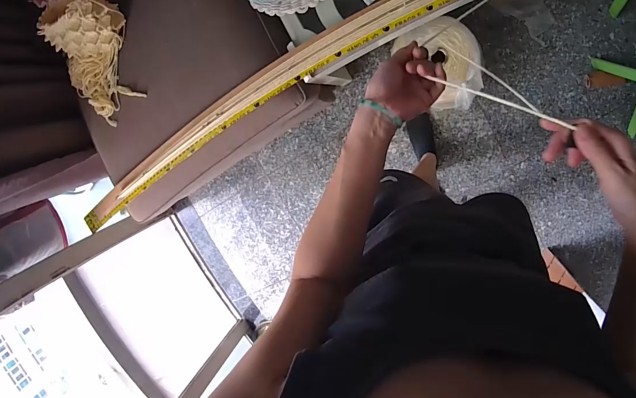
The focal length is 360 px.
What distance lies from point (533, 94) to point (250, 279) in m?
1.27

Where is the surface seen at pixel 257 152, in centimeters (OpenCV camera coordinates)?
(-22.3, -16.6, 128.6)

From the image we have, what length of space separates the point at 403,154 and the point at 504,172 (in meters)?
0.36

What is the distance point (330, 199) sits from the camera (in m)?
0.38

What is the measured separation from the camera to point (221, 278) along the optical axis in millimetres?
1449

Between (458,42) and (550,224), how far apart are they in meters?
0.73

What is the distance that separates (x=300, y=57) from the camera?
72.3 cm

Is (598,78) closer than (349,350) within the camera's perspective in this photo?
No

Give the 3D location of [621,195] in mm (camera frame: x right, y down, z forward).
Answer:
(238, 1, 204)

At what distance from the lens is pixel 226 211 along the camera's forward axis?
1377 millimetres

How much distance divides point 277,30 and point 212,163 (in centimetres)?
37.8

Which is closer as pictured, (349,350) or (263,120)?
(349,350)

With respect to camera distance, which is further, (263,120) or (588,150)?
(263,120)

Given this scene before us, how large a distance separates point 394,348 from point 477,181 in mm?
1046

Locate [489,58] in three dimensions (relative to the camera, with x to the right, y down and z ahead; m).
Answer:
(0.547, -0.457, 0.990)

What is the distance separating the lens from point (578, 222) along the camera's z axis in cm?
104.6

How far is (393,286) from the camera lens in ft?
0.84

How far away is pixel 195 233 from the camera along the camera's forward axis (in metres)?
1.44

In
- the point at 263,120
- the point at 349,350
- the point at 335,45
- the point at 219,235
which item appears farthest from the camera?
the point at 219,235

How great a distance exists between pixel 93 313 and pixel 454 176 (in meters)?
2.06

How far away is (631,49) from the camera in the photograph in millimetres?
806

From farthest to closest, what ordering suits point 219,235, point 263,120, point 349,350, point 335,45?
1. point 219,235
2. point 263,120
3. point 335,45
4. point 349,350

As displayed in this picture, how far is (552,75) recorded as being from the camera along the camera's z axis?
37.17 inches
